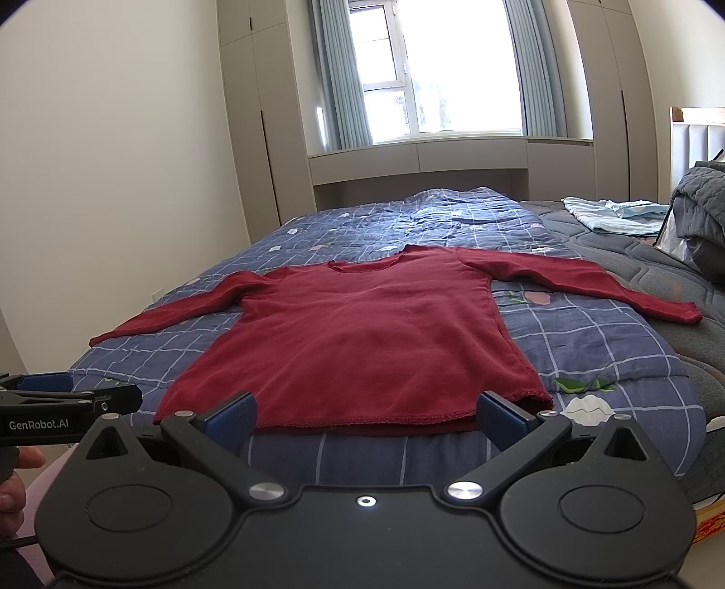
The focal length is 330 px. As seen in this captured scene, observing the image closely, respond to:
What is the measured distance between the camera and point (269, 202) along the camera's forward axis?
219.3 centimetres

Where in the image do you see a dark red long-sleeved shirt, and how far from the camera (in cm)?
(362, 335), 38.0 cm

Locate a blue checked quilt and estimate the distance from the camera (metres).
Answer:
(589, 344), 0.305 metres

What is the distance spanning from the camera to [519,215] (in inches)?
35.38

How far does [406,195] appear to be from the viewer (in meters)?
2.164

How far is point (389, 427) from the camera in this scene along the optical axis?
10.35 inches

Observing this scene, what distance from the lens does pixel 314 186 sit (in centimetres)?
211.8

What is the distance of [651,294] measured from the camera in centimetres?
45.3

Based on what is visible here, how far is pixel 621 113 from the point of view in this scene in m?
1.430

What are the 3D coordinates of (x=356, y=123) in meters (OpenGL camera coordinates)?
(-0.088, 1.388, -2.244)

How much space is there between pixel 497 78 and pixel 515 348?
256.9 cm

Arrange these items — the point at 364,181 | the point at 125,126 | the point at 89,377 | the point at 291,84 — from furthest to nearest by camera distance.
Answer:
the point at 364,181
the point at 291,84
the point at 125,126
the point at 89,377

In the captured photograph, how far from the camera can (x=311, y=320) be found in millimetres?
484

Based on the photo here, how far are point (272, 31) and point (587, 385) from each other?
8.323ft

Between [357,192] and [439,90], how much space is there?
3.502ft

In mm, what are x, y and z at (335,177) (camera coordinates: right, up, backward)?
(-211, 860, -2060)

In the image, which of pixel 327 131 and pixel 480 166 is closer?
pixel 480 166

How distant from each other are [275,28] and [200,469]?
2556mm

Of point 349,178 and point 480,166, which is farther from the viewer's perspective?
point 349,178
